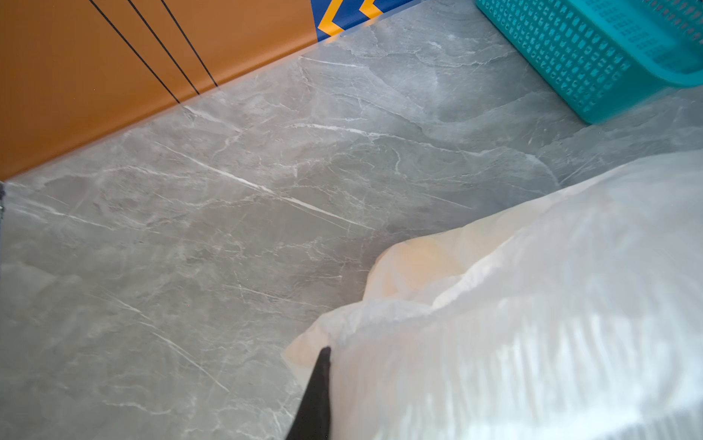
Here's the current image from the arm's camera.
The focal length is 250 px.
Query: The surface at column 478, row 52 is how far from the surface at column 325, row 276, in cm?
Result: 40.6 cm.
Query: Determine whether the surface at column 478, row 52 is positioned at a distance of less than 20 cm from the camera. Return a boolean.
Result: False
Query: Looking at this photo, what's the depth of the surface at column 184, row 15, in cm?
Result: 35.1 cm.
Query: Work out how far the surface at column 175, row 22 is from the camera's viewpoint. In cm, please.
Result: 35.1 cm.
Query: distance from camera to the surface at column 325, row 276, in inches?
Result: 12.2 in.
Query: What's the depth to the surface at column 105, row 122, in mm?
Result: 413 mm.
